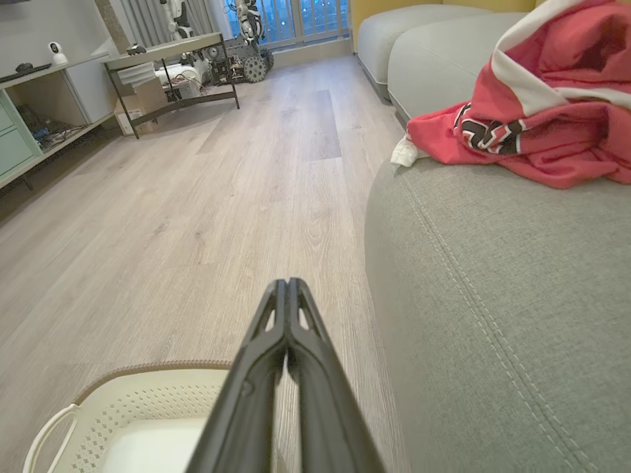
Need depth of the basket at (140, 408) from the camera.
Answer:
About 48.8 cm
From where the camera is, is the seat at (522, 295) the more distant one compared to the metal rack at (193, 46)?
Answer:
Nope
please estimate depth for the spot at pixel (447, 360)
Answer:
About 25.9 cm
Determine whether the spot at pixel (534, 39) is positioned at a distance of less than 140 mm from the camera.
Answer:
Nope
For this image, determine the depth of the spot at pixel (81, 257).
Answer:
About 103.3 cm
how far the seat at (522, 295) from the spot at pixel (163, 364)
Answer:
About 45.7 cm
